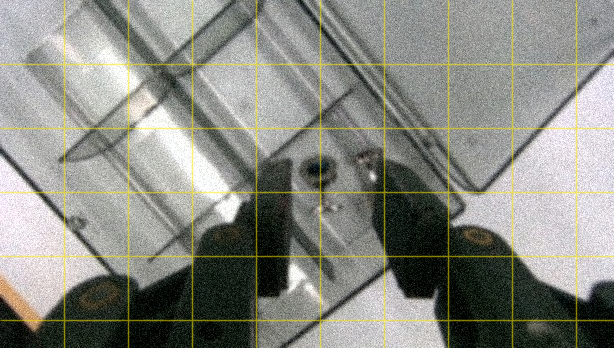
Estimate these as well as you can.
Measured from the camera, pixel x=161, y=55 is 14.9cm away.
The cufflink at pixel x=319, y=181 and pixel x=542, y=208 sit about 11.5cm from each other.
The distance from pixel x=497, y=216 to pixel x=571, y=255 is 4.4cm.
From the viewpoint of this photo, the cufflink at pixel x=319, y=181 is 14.3cm away.
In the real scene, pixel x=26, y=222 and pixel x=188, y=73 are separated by 11.6cm, point to point.
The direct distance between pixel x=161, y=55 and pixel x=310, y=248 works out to 11.9cm.
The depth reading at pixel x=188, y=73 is 15.0cm.
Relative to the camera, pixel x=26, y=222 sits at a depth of 16.2cm.
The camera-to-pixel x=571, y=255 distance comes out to 16.0cm.
